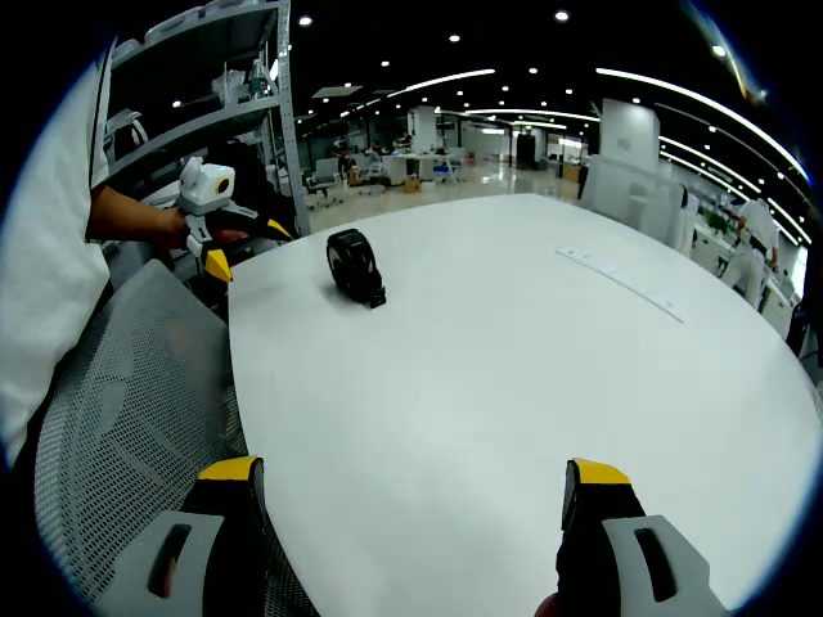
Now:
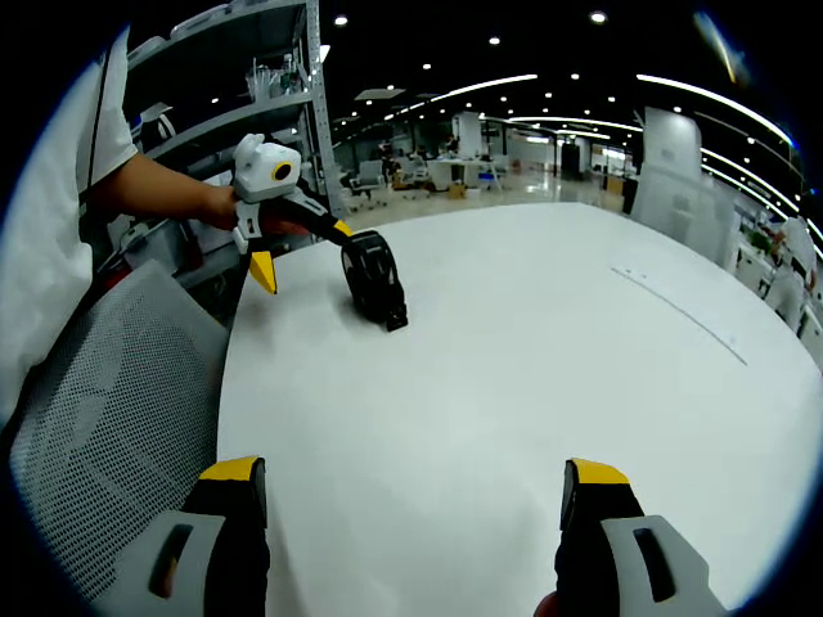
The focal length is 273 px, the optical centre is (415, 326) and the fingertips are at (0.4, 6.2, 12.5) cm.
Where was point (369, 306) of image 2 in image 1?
[354, 290]
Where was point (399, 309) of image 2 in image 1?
[378, 290]
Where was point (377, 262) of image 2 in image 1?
[361, 254]
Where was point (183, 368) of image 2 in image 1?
[192, 353]
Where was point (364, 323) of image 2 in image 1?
[349, 304]
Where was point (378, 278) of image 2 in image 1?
[361, 266]
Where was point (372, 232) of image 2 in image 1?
[352, 229]
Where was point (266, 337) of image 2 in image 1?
[262, 324]
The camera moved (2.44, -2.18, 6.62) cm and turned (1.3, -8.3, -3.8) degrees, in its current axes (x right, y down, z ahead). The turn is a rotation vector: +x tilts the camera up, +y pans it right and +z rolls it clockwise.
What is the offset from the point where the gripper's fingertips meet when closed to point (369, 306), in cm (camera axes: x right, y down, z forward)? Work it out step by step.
Same point in image 1: (354, 290)
Lens distortion: small
With the camera's turn undone = (354, 290) rotated by (-1.3, 8.3, 3.8) degrees = (397, 294)
Parallax in x = 397 − 369 = 28 px
Pixels from centre = 397 − 415 = -18 px
Depth = (focal length × move right − pixels from centre × move ahead) ÷ parallax = (273 × 2.44 − (-18) × 6.62) ÷ 28 = (666.12 − (-119.16)) ÷ 28 = 785.28 ÷ 28 = 28.0 cm
Right of the camera = (x − centre x) × depth ÷ focal length = (369 − 415) × 28.0 ÷ 273 = -4.7 cm
Down from the camera = (y − centre y) × depth ÷ focal length = (306 − 326) × 28.0 ÷ 273 = -2.1 cm
Offset = (right, down, depth) − fingertips = (-4.7, -2.1, 28.0) − (0.4, 6.2, 12.5) = (-5.1, -8.3, 15.5) cm
Between the fingers? no
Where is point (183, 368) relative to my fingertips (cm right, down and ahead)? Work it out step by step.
Same point in image 1: (192, 353)
Lens distortion: too large to triangulate
Depth by eye ≈ 21.3 cm
Right of the camera ≈ -25.1 cm
Down from the camera ≈ 4.5 cm
Offset = (right, down, depth) − fingertips = (-25.1, 4.5, 21.3) − (0.4, 6.2, 12.5) = (-25.5, -1.7, 8.8) cm
Between the fingers? no
